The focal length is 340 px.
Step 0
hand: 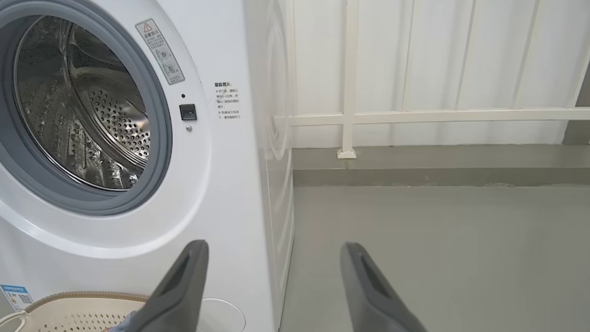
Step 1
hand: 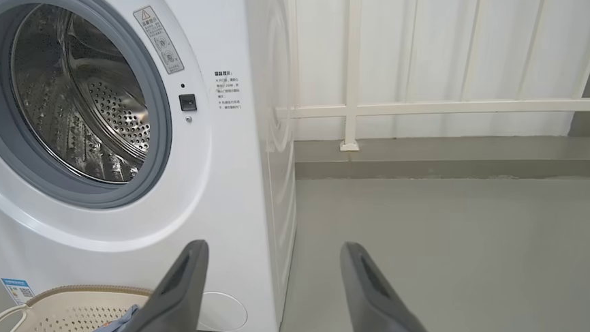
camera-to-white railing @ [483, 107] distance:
1183 mm.
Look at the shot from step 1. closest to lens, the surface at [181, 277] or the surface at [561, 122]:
The surface at [181, 277].
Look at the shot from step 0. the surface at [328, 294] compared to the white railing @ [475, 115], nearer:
The surface at [328, 294].
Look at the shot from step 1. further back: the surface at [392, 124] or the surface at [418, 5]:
The surface at [392, 124].
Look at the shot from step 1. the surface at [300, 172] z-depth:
1222 mm.
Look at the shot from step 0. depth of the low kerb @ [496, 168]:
1179 mm.
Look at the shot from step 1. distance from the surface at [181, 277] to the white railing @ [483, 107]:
1295 mm.
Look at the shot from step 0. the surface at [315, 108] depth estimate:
1265 mm.
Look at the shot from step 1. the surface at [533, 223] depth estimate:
924 mm.
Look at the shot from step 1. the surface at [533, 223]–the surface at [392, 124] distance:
579 mm.
